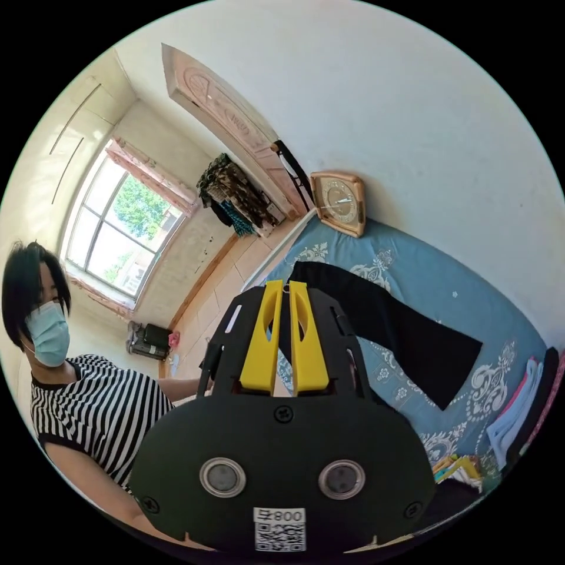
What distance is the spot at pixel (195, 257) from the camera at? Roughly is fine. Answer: 3.1m or so.
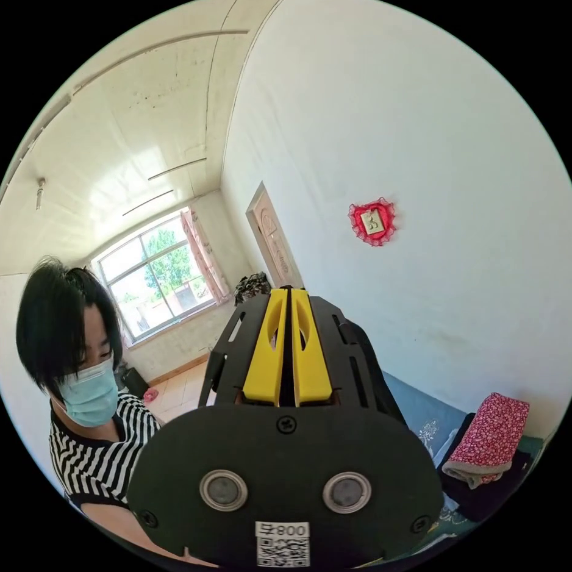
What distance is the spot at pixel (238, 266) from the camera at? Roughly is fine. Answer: 3.9m or so.
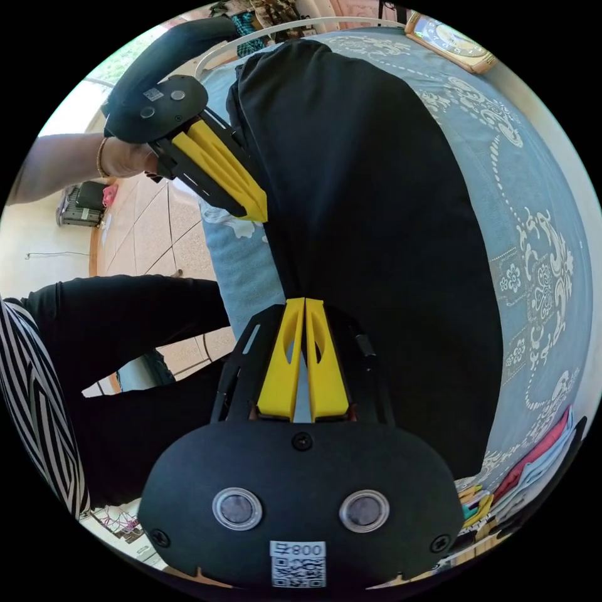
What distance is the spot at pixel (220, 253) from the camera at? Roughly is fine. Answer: 0.2m or so.
